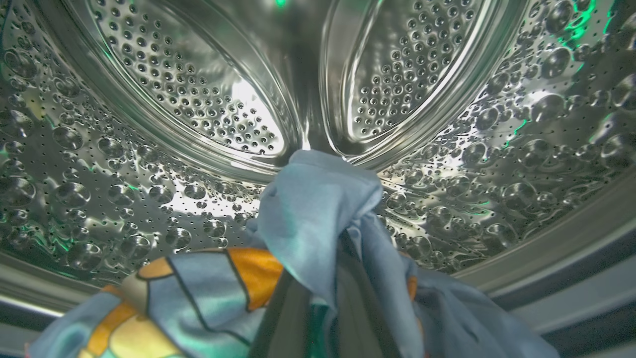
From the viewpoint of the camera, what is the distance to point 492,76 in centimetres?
24.5

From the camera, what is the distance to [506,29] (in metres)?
0.232

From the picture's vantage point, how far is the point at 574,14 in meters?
0.185

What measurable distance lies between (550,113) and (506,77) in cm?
5.9

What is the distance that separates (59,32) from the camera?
219 mm

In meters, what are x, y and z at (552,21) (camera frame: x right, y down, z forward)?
(0.205, -0.145, 0.200)

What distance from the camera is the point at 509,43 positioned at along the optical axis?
23.3cm

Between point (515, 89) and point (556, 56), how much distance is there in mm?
38

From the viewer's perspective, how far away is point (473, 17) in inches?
9.37

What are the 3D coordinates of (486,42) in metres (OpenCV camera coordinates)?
(0.170, -0.148, 0.240)

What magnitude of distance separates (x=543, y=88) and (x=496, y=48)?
66 mm

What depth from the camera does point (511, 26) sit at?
0.748ft

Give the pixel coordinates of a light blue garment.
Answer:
[318, 208]

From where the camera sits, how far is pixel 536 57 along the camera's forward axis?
214 mm
